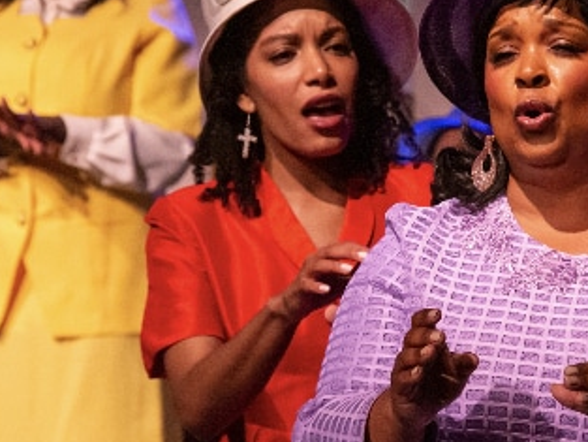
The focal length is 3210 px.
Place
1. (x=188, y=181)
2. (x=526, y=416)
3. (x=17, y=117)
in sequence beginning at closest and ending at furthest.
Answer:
1. (x=526, y=416)
2. (x=17, y=117)
3. (x=188, y=181)

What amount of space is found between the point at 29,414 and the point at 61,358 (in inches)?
5.9

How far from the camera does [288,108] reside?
5151 mm

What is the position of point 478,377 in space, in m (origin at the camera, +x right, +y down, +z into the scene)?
(0.20, 0.17, 3.49)

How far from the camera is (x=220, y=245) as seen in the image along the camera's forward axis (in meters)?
4.99

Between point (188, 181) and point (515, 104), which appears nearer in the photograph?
point (515, 104)

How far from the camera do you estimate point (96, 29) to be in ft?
24.6

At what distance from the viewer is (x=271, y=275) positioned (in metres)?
4.94

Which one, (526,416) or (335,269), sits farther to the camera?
(335,269)

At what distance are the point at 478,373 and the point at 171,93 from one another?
162 inches

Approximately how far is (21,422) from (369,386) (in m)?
3.87

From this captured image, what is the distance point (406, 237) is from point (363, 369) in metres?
0.21

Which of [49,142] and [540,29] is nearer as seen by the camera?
[540,29]

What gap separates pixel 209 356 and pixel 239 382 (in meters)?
0.11

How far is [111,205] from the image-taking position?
24.7ft

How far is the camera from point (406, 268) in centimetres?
370

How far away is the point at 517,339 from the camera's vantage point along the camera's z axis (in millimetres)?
3481

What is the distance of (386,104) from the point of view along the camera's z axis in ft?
18.0

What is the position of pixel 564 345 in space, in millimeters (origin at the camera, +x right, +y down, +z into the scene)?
(290, 133, 3442)

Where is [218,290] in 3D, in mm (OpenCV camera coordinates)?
(-115, 106, 4912)

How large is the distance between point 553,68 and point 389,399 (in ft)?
1.53

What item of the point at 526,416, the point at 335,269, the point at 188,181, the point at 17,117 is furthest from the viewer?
the point at 188,181

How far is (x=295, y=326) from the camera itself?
4.42 meters
